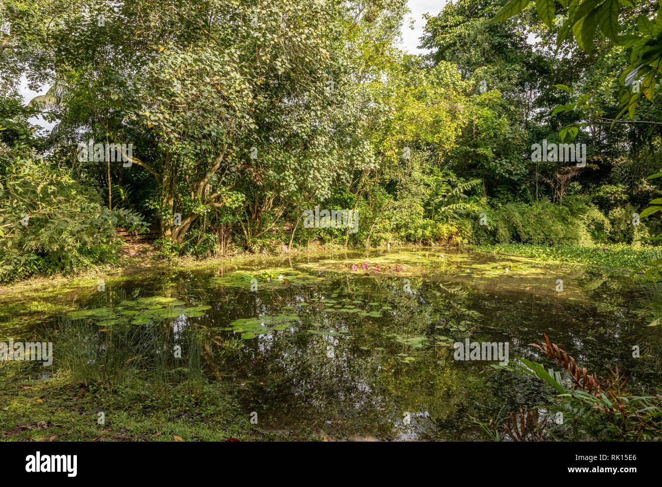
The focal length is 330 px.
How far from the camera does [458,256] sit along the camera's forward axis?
36.2 feet

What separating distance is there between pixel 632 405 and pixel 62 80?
39.8 feet

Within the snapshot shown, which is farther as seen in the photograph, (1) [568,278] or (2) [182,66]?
(1) [568,278]

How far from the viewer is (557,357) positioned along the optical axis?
64.6 inches

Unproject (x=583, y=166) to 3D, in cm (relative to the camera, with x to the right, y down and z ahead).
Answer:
(1058, -321, 1403)

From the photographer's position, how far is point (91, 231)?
6129mm

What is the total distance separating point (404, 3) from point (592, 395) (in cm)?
1540

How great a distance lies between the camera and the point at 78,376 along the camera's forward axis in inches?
108

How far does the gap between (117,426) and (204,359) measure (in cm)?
118

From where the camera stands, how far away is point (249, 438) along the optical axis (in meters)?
2.04

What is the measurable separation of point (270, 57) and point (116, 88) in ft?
10.7

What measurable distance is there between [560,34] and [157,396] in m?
3.04

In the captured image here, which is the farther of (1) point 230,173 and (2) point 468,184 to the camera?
(2) point 468,184

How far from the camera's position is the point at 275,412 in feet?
7.89

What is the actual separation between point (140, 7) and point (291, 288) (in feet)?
20.8

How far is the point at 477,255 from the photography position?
440 inches

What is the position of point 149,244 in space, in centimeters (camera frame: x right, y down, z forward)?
(-483, 3, 893)

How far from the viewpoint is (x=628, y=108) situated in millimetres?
943

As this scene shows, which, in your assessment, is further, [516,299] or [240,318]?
[516,299]

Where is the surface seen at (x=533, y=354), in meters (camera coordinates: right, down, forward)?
(2.13, 1.17, 3.52)

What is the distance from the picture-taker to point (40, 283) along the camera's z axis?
581 cm

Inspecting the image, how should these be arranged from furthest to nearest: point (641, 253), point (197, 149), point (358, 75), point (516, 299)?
point (358, 75), point (641, 253), point (197, 149), point (516, 299)

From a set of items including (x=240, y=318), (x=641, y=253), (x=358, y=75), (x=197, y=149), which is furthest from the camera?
(x=358, y=75)
